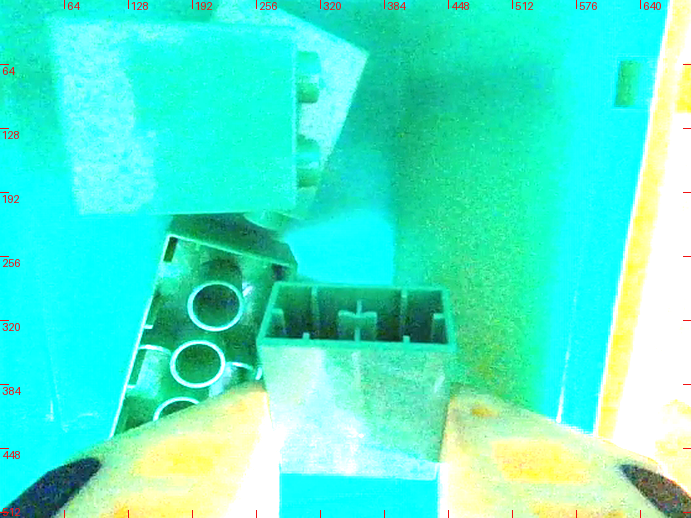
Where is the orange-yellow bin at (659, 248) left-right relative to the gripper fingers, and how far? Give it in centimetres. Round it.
5 centimetres right.

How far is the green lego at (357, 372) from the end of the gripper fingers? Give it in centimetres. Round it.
2 centimetres.

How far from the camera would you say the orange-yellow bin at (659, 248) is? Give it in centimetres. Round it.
8 centimetres.

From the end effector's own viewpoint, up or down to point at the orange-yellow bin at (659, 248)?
Up.

